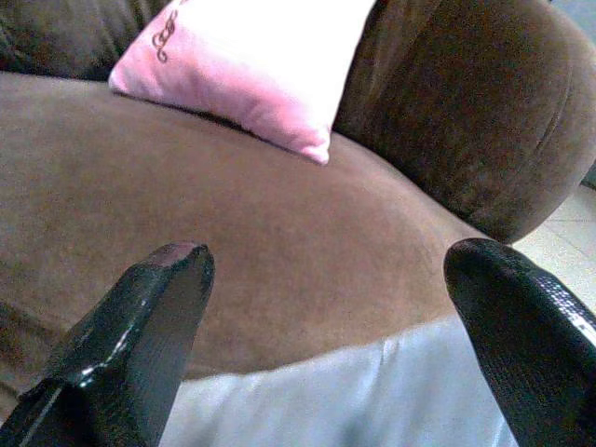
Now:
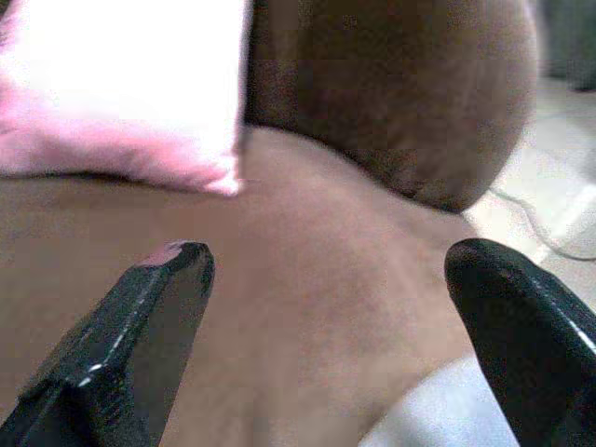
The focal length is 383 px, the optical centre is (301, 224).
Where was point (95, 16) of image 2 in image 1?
out of view
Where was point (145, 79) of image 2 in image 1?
[285, 48]
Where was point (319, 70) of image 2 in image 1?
[409, 92]
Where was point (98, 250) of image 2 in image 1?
[219, 160]
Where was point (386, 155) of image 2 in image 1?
[451, 174]
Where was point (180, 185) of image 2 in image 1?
[282, 142]
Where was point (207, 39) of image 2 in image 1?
[336, 34]
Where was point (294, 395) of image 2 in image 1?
[361, 308]
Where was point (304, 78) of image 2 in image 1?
[392, 97]
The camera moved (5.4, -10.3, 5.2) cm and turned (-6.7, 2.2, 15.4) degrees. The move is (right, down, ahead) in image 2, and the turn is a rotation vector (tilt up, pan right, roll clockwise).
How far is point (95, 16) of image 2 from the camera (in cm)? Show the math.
Same point in image 1: out of view, so can't triangulate
Depth by eye ≈ 37.2 cm
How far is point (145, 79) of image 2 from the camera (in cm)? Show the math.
Same point in image 1: (285, 48)
Lens distortion: small
Corrected for the turn = (285, 48) rotated by (6.7, -2.2, -15.4) degrees = (213, 4)
Shift in y = 4 − 79 = -75 px
Pixels from centre = 4 − 224 = -220 px
Depth = (focal length × move down − pixels from centre × move ahead) ÷ shift = (383 × (-10.3) − (-220) × 5.2) ÷ (-75) = (-3944.9 − (-1144)) ÷ (-75) = -2800.9 ÷ (-75) = 37.3 cm
